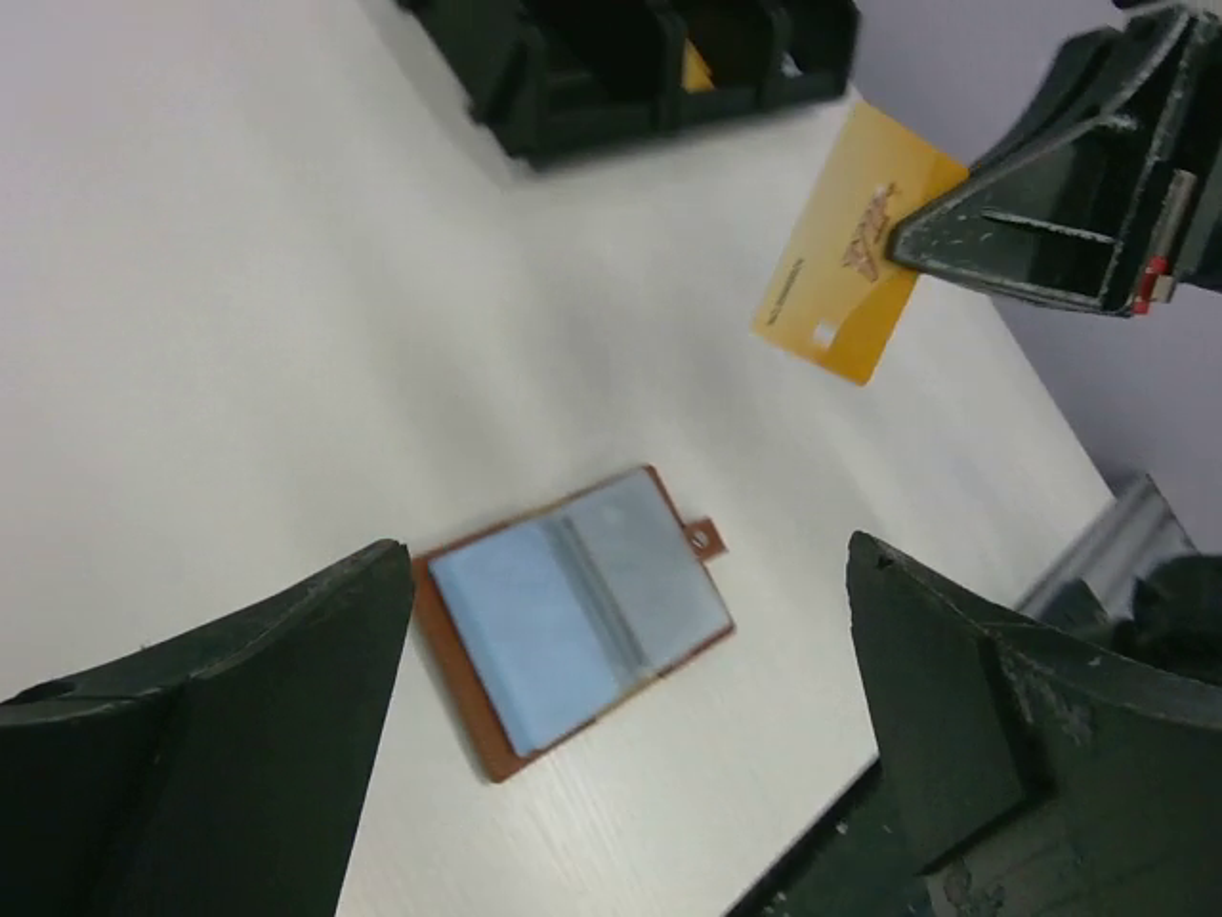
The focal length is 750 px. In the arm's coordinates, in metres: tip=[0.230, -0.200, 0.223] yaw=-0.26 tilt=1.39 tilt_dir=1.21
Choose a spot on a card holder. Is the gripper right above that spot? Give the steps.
Card holder: at (554, 612)
Going straight down, the gripper lands at: (400, 714)
Offset right in the image ≈ 0.064 m
Offset up in the image ≈ 0.051 m
Image right, in the arm's axes = (cos(yaw), sin(yaw)) = (cos(-0.26), sin(-0.26)) = (0.966, -0.257)
Image up, in the arm's axes = (-sin(yaw), cos(yaw)) = (0.257, 0.966)
Move = offset right × image right + offset up × image up = 0.064 × (0.966, -0.257) + 0.051 × (0.257, 0.966) = (0.075, 0.033) m
Goal = tip + move = (0.230, -0.200) + (0.075, 0.033) = (0.305, -0.167) m
Length of the move = √(0.075² + 0.033²) = 0.082 m
Lined up (within 0.02 m)? 0.082 ≥ 0.02, so no
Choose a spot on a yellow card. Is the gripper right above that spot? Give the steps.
Yellow card: at (837, 297)
Going straight down, the gripper lands at: (400, 714)
Offset right in the image ≈ 0.096 m
Offset up in the image ≈ 0.123 m
Image right, in the arm's axes = (cos(yaw), sin(yaw)) = (cos(-0.26), sin(-0.26)) = (0.966, -0.257)
Image up, in the arm's axes = (-sin(yaw), cos(yaw)) = (0.257, 0.966)
Move = offset right × image right + offset up × image up = 0.096 × (0.966, -0.257) + 0.123 × (0.257, 0.966) = (0.124, 0.094) m
Goal = tip + move = (0.230, -0.200) + (0.124, 0.094) = (0.354, -0.106) m
Length of the move = √(0.124² + 0.094²) = 0.156 m
Lined up (within 0.02 m)? 0.156 ≥ 0.02, so no
